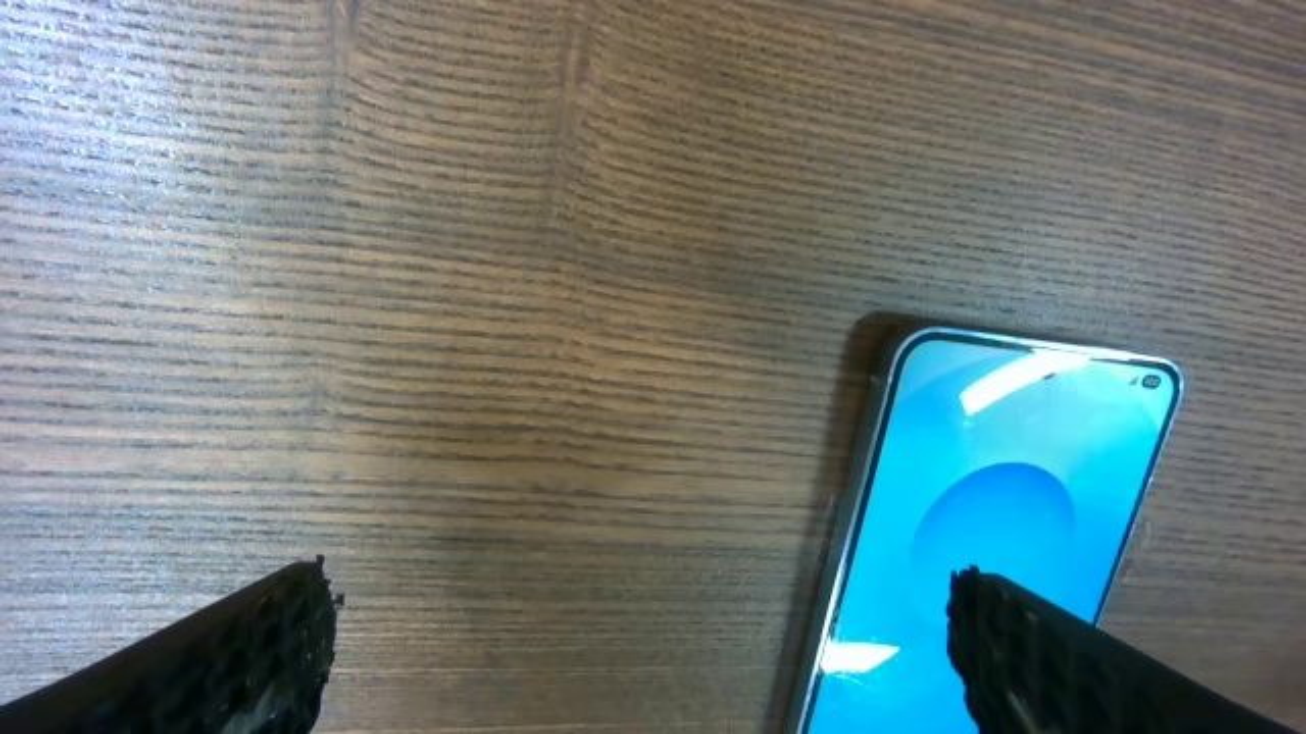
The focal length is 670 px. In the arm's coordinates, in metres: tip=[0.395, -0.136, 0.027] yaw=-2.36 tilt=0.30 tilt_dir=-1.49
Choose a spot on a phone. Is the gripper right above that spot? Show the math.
Phone: pixel (1017, 425)
Spot straight below the gripper: (613, 494)
Error right in the picture: about 0.084 m
Error up in the picture: about 0.012 m
Picture right, in the arm's axes = (cos(yaw), sin(yaw)) = (cos(-2.36), sin(-2.36)) = (-0.710, -0.704)
Picture up, in the arm's axes = (-sin(yaw), cos(yaw)) = (0.704, -0.710)
Move = error right * picture right + error up * picture up = 0.084 * (-0.710, -0.704) + 0.012 * (0.704, -0.710) = (-0.051, -0.068) m
New position = tip + move = (0.395, -0.136) + (-0.051, -0.068) = (0.344, -0.204) m
Length of the move = sqrt((-0.051)^2 + (-0.068)^2) = 0.085 m
Lined up (within 0.02 m)? 0.085 >= 0.02, so no
